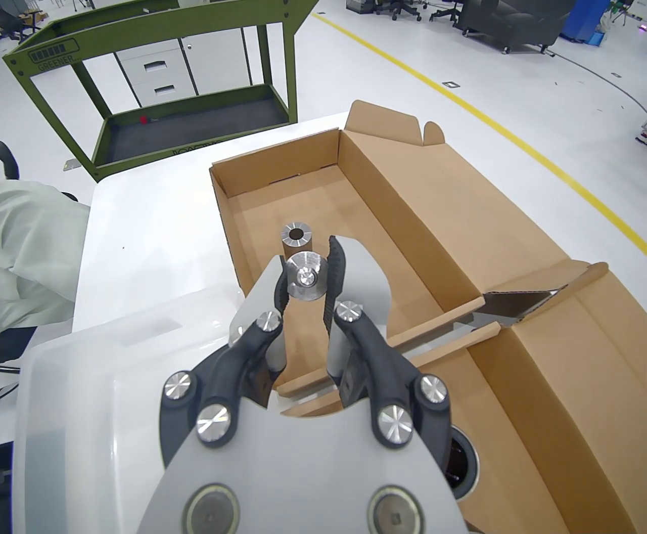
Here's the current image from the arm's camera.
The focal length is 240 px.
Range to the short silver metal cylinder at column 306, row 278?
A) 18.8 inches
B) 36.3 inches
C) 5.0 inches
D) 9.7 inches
C)
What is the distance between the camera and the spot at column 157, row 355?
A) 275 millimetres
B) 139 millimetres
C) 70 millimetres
A)
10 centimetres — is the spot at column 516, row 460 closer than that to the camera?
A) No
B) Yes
A)
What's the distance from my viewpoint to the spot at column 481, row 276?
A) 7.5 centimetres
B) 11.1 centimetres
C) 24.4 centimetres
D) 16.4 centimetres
C)
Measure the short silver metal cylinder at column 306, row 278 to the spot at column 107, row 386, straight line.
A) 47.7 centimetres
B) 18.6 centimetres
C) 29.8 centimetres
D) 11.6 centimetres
C)
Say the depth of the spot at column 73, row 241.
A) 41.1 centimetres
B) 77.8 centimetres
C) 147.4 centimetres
A)
